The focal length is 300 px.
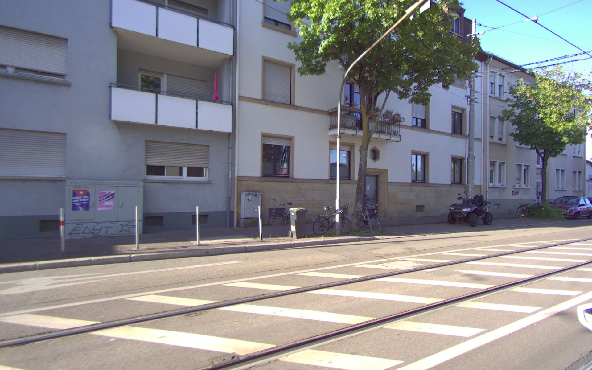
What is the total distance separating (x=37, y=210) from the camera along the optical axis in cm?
893

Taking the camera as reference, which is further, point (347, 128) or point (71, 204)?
point (347, 128)

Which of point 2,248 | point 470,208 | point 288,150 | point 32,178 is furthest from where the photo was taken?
point 470,208

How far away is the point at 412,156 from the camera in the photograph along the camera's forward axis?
1835 centimetres

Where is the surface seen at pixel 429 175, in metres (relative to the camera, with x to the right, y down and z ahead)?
(7.81, -0.65, 18.13)

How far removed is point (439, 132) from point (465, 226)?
722 centimetres

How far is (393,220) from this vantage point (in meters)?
14.2

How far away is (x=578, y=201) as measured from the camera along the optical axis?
2012 cm

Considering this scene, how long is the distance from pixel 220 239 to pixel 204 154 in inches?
160

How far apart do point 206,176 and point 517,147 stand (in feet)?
78.8

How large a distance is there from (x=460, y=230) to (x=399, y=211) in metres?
4.71

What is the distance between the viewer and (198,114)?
10.9 metres

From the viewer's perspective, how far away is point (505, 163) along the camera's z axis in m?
22.7

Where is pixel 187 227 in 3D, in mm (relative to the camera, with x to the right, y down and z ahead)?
(-4031, 1388, 10986)

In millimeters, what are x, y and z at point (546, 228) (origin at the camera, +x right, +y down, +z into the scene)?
(10440, 1653, 12785)

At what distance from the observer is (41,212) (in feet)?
29.4

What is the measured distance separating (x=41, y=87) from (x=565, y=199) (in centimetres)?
2983

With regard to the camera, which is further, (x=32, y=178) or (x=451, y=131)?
(x=451, y=131)

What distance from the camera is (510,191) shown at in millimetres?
23136

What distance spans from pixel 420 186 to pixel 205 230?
41.9 ft

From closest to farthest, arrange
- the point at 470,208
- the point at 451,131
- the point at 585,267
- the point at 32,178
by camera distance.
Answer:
the point at 585,267 < the point at 32,178 < the point at 470,208 < the point at 451,131

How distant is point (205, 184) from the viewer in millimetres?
11389

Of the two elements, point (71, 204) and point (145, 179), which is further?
point (145, 179)
